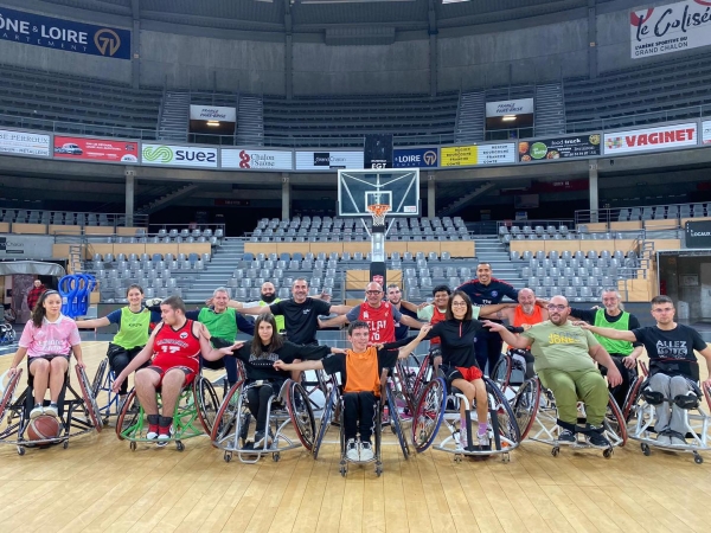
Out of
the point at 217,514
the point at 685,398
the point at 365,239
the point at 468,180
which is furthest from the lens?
the point at 468,180

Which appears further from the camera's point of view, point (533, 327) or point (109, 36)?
point (109, 36)

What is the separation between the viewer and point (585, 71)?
21484 millimetres

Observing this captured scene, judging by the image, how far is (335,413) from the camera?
188 inches

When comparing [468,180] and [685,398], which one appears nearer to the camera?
[685,398]

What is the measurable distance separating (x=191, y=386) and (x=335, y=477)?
161 cm

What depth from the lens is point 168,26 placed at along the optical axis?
22312 millimetres

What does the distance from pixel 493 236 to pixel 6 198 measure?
751 inches

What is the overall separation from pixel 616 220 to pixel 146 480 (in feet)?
64.0

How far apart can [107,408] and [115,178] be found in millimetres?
17107

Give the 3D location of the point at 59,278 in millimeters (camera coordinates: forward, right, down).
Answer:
(12477, -7340, 309)

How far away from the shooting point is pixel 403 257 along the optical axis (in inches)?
612

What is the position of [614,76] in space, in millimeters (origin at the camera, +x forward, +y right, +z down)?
(20781, 10706, -7864)

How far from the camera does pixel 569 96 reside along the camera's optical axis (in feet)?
68.5

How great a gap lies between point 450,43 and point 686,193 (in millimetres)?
11704

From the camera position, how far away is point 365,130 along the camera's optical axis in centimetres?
2203

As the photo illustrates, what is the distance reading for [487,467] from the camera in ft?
12.4

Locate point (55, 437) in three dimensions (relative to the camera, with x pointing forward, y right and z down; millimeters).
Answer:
(4207, -2515, 1433)

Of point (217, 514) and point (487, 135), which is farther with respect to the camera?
point (487, 135)

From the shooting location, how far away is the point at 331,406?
3.85m

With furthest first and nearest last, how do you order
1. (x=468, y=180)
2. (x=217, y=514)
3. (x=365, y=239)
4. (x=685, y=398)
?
(x=468, y=180)
(x=365, y=239)
(x=685, y=398)
(x=217, y=514)

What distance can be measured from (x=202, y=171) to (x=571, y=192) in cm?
1551

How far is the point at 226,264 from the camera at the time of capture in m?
16.1
